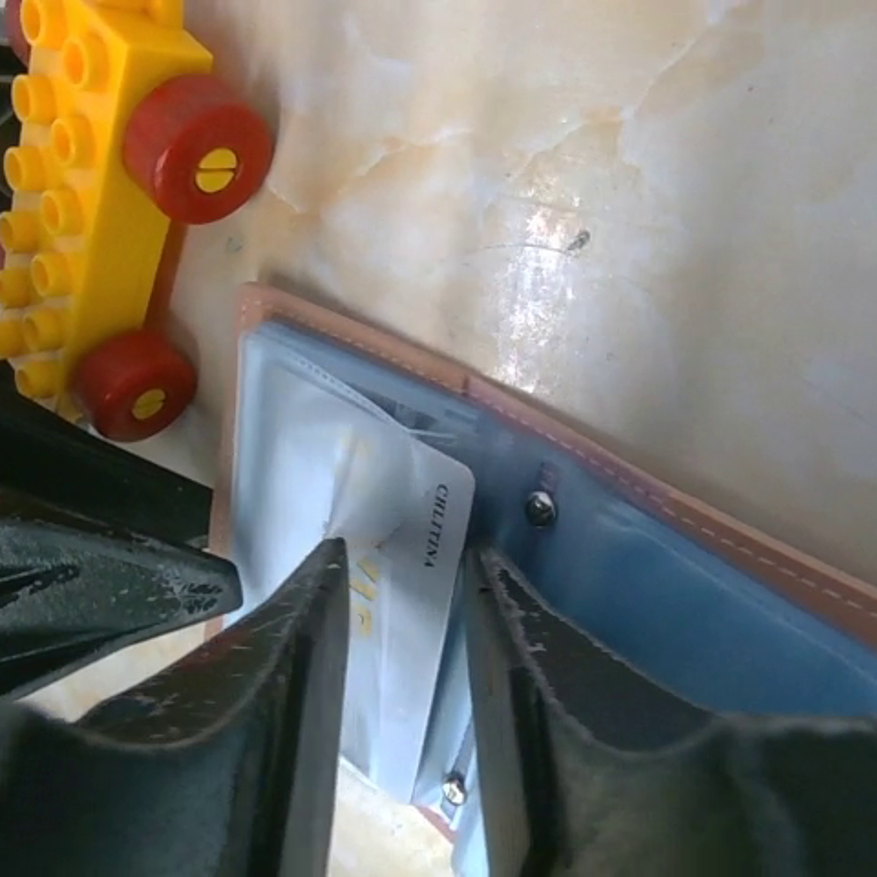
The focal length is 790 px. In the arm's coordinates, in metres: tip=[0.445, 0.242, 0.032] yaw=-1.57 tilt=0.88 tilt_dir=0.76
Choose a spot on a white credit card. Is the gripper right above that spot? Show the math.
White credit card: at (408, 550)
Going straight down, the gripper lands at: (415, 549)
Offset right in the picture: about -0.002 m
Offset up in the picture: about -0.001 m
Picture right, in the arm's axes = (cos(yaw), sin(yaw)) = (cos(-1.57), sin(-1.57)) = (0.001, -1.000)
Picture up, in the arm's axes = (-sin(yaw), cos(yaw)) = (1.000, 0.001)
Move = offset right * picture right + offset up * picture up = -0.002 * (0.001, -1.000) + (-0.001) * (1.000, 0.001) = (-0.001, 0.002) m
Target = tip + move = (0.445, 0.242) + (-0.001, 0.002) = (0.444, 0.244) m
Length of the move = sqrt((-0.001)^2 + 0.002^2) = 0.002 m
Lined up (within 0.02 m)? 0.002 < 0.02, so yes
